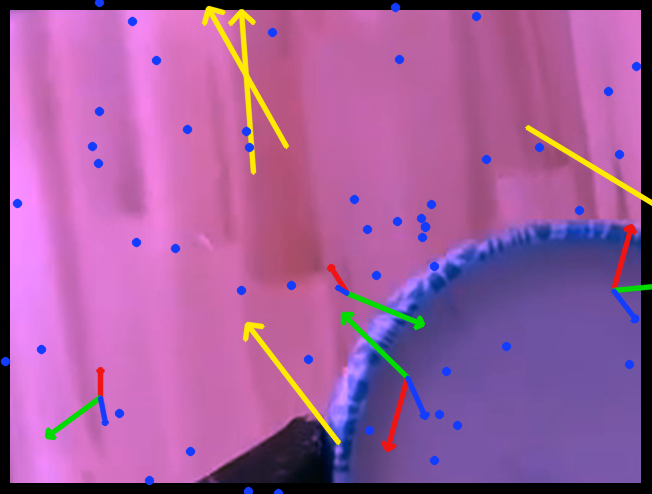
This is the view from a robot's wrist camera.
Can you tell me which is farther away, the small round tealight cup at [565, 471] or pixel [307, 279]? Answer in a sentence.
Pixel [307, 279] is the more distant one.

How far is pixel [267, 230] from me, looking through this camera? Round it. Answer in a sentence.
It's 41 centimetres away.

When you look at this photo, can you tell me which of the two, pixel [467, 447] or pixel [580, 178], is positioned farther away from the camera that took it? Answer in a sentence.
It's pixel [580, 178].

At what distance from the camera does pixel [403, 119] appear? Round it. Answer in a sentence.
I'd say 39 centimetres.

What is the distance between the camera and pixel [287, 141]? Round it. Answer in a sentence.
That's 41 centimetres.

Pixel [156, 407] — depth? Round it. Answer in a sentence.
I'd say 42 centimetres.

